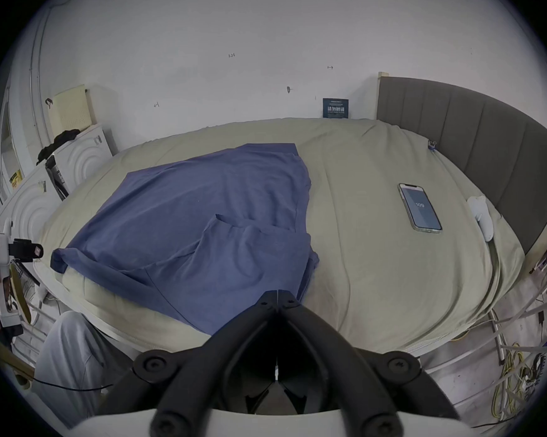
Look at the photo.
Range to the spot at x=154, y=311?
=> 19.7 cm
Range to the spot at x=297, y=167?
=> 41.0 cm
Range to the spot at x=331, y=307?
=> 18.8 cm
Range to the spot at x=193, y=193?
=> 38.4 cm
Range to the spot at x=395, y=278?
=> 20.1 cm
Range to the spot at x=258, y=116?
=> 108.0 cm
